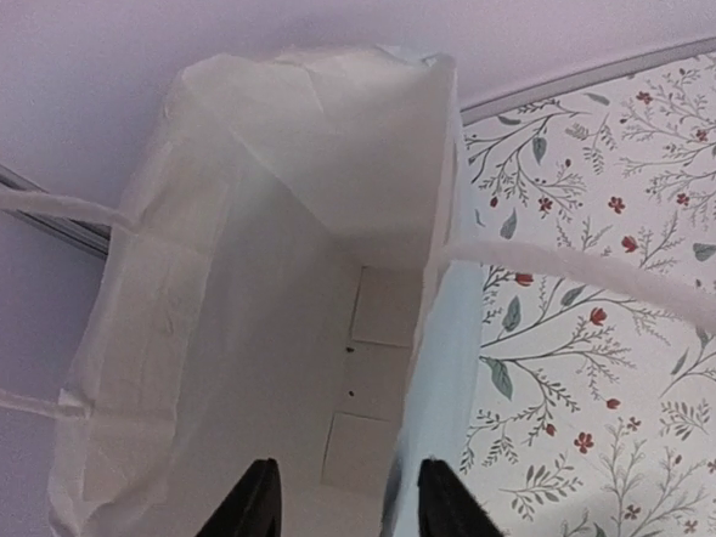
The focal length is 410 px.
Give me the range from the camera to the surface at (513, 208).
14.3 inches.
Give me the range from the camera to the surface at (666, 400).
10.5 inches.
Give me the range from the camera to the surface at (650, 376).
10.9 inches.
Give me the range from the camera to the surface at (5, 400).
10.6 inches.
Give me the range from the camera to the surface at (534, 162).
14.6 inches.
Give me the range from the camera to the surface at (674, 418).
10.2 inches.
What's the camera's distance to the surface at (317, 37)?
12.2 inches.
